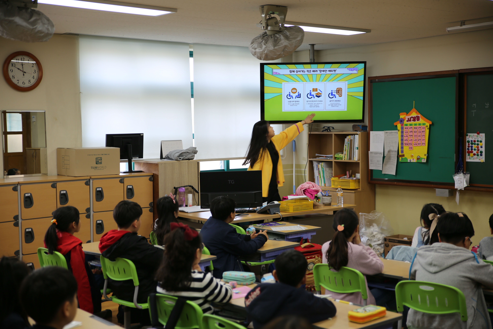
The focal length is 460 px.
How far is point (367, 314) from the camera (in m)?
2.06
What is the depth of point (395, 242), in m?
5.92
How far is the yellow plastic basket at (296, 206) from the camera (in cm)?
469.9
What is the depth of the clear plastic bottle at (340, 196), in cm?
543.0
